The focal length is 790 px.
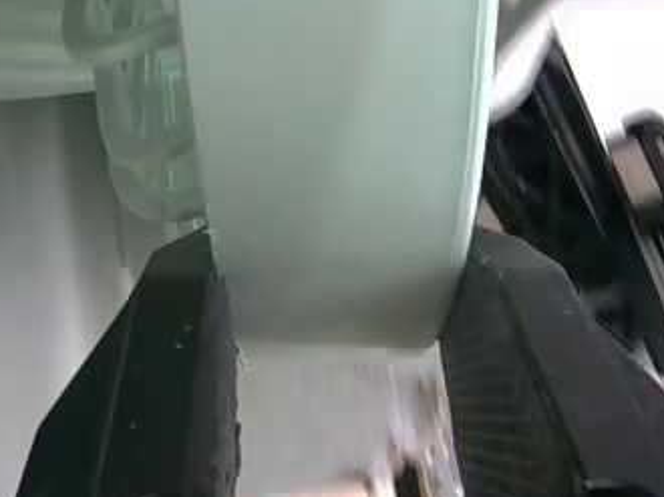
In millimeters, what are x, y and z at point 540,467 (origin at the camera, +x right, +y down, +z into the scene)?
(17, 18, 65)

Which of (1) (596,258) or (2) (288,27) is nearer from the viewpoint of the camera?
(2) (288,27)

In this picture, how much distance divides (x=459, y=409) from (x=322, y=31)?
0.142 feet

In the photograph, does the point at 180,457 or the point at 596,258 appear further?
the point at 596,258

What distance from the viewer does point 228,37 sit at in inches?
2.59

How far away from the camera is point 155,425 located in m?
0.064

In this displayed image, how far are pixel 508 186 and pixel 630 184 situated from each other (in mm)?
27

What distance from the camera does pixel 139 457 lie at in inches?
2.45

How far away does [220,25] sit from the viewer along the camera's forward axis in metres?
0.065

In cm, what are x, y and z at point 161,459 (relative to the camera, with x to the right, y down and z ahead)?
(-1.3, 1.6, 6.2)

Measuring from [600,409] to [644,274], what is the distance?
0.119 metres

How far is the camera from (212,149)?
0.233 ft

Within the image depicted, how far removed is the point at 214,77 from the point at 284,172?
0.036 ft

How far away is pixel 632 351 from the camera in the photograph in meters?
0.179

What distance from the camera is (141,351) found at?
0.229ft

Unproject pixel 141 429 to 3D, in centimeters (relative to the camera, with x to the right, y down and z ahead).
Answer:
(-1.5, 1.5, 6.4)

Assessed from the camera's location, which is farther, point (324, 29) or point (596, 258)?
point (596, 258)

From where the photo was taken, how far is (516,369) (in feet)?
0.229

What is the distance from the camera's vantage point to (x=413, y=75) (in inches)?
2.69

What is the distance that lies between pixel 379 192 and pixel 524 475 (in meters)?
0.028
